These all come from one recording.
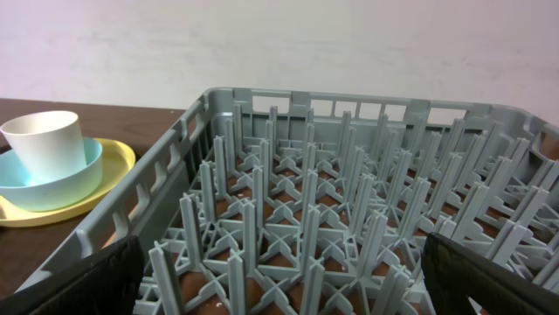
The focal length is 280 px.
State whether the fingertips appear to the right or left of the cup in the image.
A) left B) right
B) right
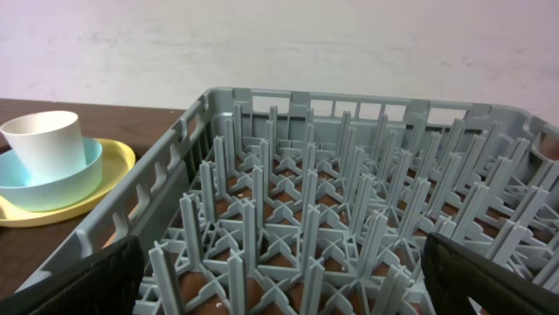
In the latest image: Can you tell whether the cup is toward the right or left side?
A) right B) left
B) left
